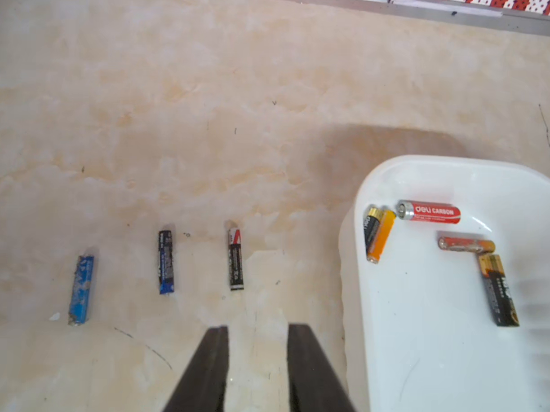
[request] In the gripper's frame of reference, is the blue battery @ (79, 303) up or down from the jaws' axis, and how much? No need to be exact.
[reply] 8 centimetres down
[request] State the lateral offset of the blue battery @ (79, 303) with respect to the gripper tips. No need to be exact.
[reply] 12 centimetres left
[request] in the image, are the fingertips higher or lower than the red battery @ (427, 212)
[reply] lower
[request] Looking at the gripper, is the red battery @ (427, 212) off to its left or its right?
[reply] right
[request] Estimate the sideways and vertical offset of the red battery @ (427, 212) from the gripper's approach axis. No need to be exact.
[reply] 14 centimetres right, then 5 centimetres down
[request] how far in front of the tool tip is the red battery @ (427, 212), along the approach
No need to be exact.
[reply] 15 centimetres
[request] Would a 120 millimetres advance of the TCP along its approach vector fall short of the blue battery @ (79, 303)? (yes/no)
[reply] no
